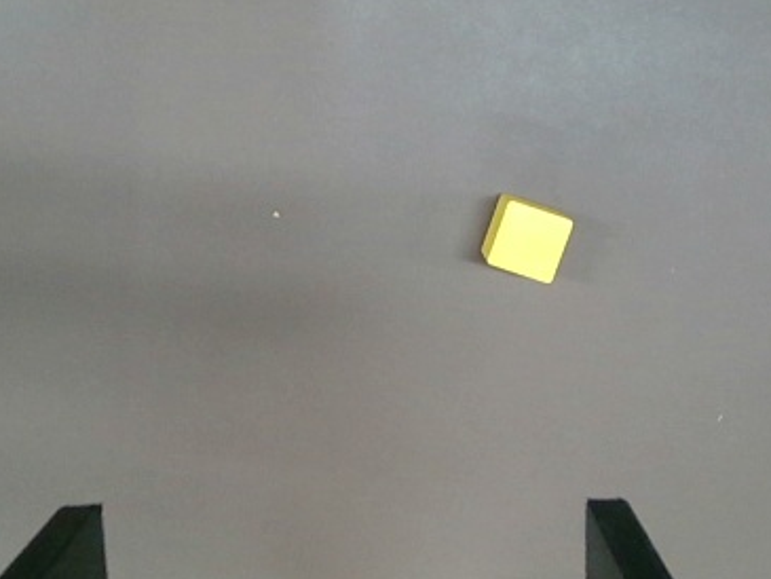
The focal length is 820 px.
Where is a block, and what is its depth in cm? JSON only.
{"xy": [529, 241], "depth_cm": 59.3}
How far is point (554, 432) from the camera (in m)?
0.662
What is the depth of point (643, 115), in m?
0.620
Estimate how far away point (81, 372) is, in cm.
66.2
